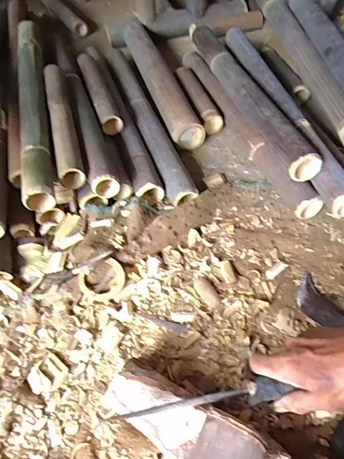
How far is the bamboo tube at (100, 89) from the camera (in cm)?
89.5
